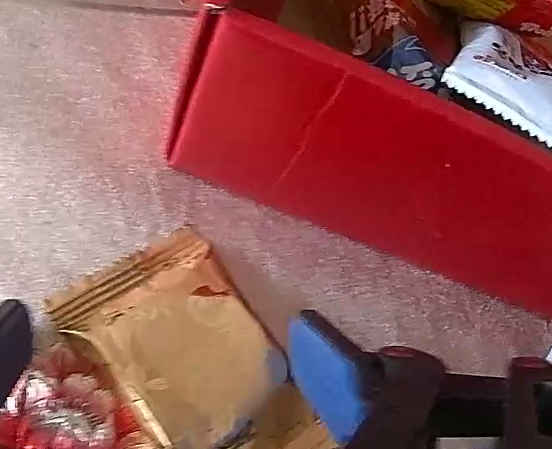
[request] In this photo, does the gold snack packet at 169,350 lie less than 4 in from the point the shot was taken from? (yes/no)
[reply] no
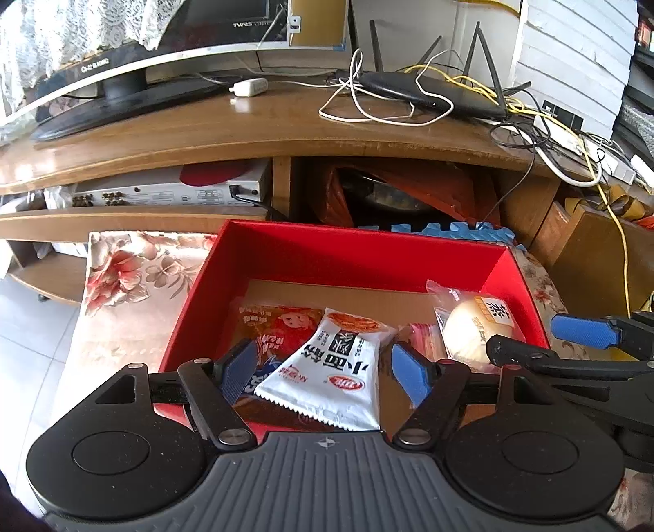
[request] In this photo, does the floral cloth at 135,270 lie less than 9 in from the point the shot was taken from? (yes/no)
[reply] no
